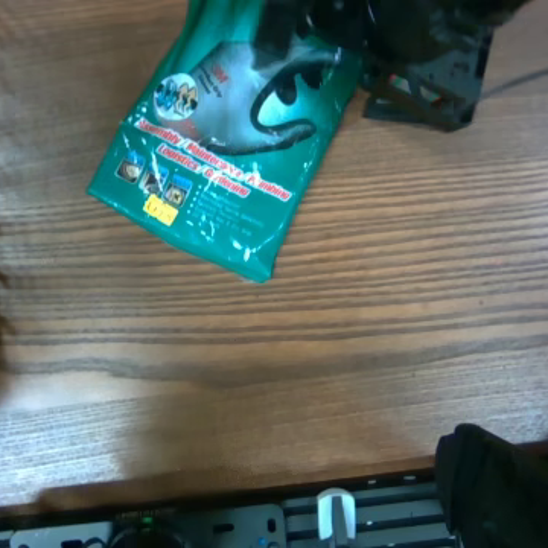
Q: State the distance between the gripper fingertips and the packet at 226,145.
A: roughly 26.8cm
